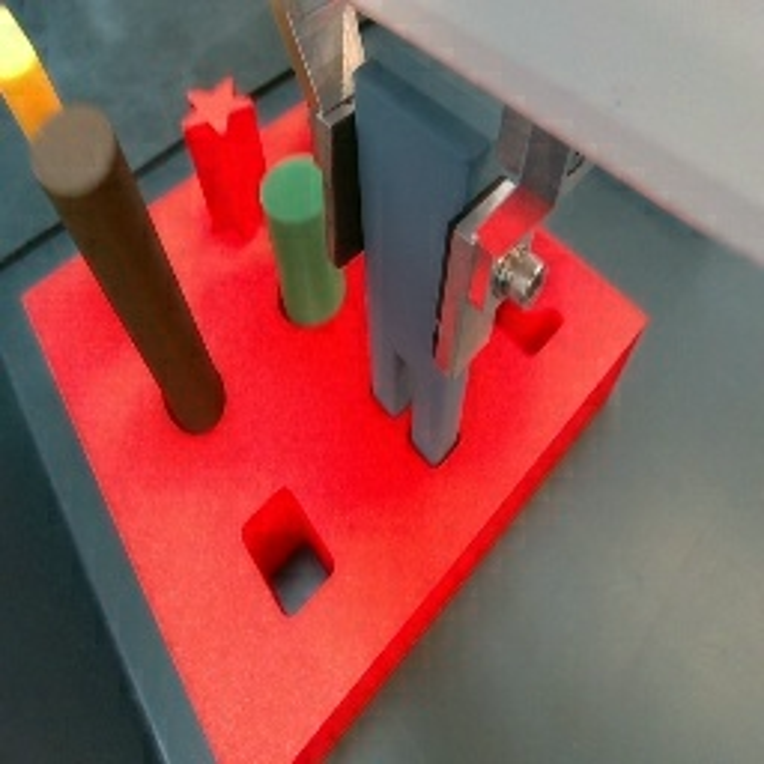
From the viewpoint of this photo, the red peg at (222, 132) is 0.220 meters away.
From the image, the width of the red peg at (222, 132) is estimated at 0.033 meters.
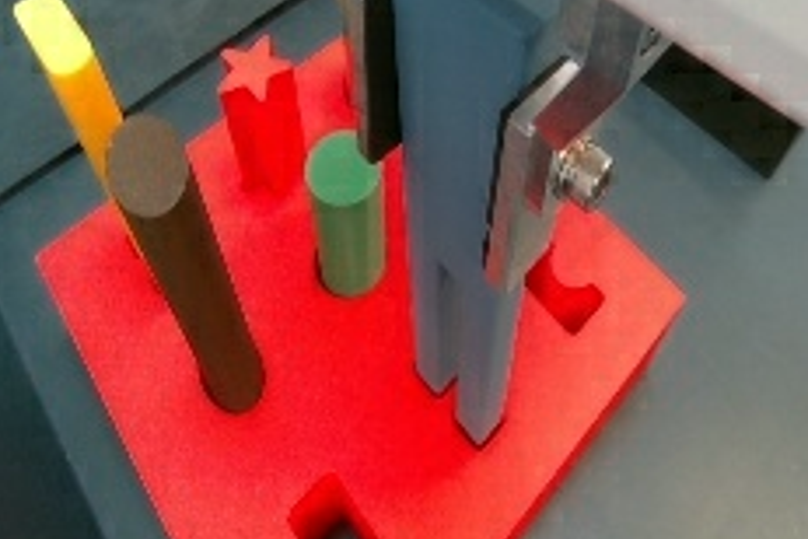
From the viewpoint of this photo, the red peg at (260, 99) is 0.249 meters away.
